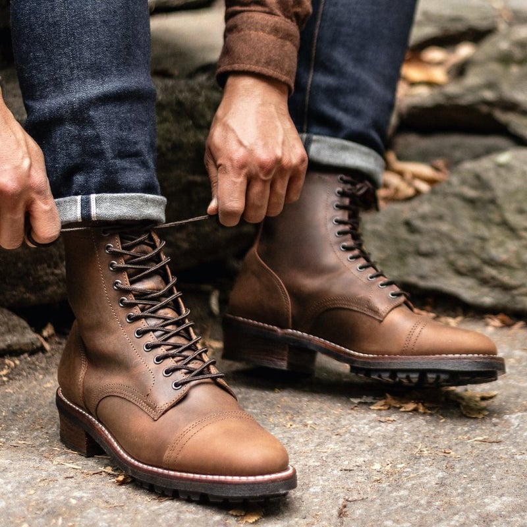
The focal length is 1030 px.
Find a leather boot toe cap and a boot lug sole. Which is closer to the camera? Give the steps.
Leather boot toe cap: at (227, 449), depth ≈ 92.7 cm
Boot lug sole: at (359, 362), depth ≈ 115.6 cm
Comparison: 92.7 < 115.6
Closer to the camera: leather boot toe cap
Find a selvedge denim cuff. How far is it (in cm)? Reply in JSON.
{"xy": [111, 208], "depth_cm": 100.2}
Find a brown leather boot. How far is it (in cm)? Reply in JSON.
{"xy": [340, 300], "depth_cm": 117.0}
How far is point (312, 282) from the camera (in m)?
1.186
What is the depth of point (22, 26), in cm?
101.1
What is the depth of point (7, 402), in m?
1.160
